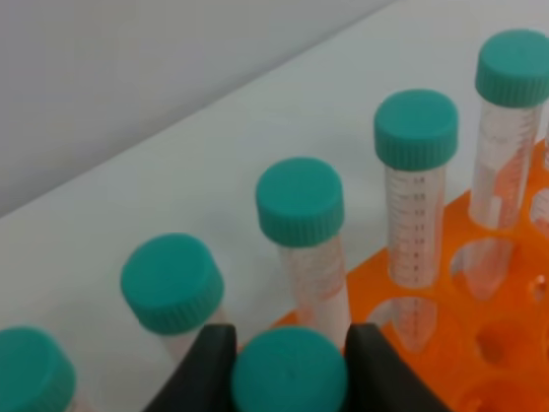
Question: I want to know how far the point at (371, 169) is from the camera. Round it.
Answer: I'd say 34 centimetres.

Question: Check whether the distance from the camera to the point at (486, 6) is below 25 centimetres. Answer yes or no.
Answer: No

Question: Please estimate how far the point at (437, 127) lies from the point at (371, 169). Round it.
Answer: approx 18 centimetres

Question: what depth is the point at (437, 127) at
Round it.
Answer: That's 16 centimetres.

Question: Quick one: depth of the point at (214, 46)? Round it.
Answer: Its depth is about 38 centimetres.

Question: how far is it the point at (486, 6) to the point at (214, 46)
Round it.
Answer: My estimate is 20 centimetres.

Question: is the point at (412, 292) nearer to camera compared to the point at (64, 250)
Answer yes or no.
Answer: Yes

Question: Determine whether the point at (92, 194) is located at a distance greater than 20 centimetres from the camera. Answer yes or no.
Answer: Yes

